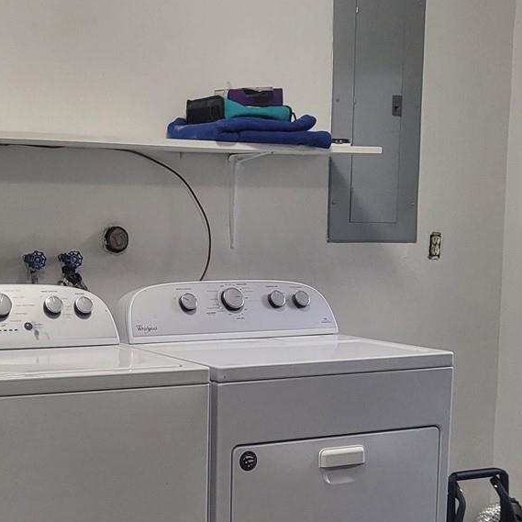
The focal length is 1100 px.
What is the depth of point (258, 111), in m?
3.34
